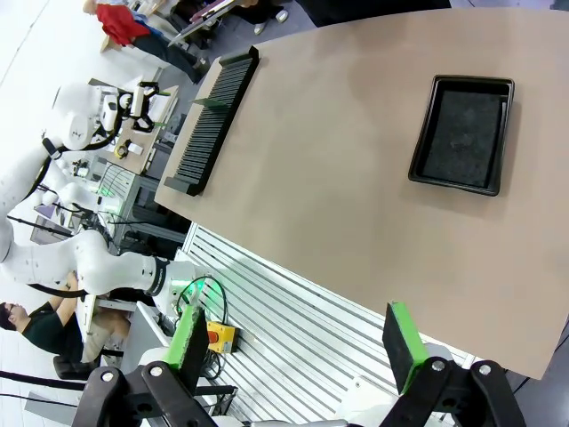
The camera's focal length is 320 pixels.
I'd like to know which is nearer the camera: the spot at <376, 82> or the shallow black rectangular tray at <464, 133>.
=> shallow black rectangular tray at <464, 133>
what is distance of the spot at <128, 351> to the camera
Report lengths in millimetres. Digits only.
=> 1140
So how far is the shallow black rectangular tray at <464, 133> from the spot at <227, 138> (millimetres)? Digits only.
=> 638
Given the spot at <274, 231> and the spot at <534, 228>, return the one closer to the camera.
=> spot at <534, 228>
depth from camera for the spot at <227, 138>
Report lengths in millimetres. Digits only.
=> 871
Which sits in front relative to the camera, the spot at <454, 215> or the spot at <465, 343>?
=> spot at <465, 343>
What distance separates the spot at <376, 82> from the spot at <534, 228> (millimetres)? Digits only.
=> 396
